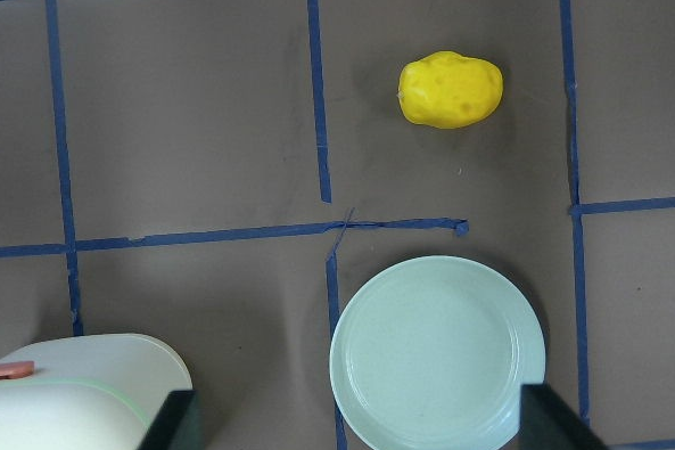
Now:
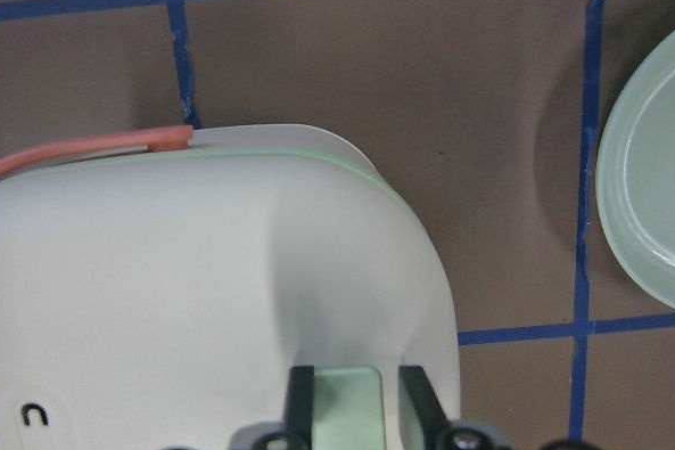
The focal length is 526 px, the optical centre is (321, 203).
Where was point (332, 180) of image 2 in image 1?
[94, 402]
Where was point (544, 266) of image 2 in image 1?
[313, 426]
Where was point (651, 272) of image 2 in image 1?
[377, 433]
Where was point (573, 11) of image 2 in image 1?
[317, 263]
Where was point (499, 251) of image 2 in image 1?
[281, 415]
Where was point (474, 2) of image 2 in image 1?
[256, 256]
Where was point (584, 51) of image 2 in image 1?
[327, 286]
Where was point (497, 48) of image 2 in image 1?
[272, 283]
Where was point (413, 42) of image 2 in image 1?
[219, 279]
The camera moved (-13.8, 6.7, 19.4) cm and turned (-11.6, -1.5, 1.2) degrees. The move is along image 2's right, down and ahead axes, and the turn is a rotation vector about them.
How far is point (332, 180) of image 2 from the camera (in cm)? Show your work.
Same point in image 1: (94, 402)
Lens distortion: small
With the camera's turn undone = (94, 402) rotated by (11.6, 1.5, -1.2) degrees = (125, 290)
Disparity in x = 125 - 332 = -207 px
Pixels from centre = 125 - 321 = -196 px
Depth = (focal length · move right - pixels from centre · move ahead) / disparity = (526 · (-13.8) - (-196) · 19.4) / (-207) = (-7258.8 - (-3802.4)) / (-207) = -3456.4 / (-207) = 16.7 cm
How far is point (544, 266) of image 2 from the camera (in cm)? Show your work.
Same point in image 1: (313, 426)
Lens distortion: small
With the camera's turn undone = (313, 426) rotated by (11.6, 1.5, -1.2) degrees = (330, 309)
Disparity in x = 330 - 544 = -214 px
Pixels from centre = 330 - 321 = 9 px
Depth = (focal length · move right - pixels from centre · move ahead) / disparity = (526 · (-13.8) - 9 · 19.4) / (-214) = (-7258.8 - 174.6) / (-214) = -7433.4 / (-214) = 34.7 cm
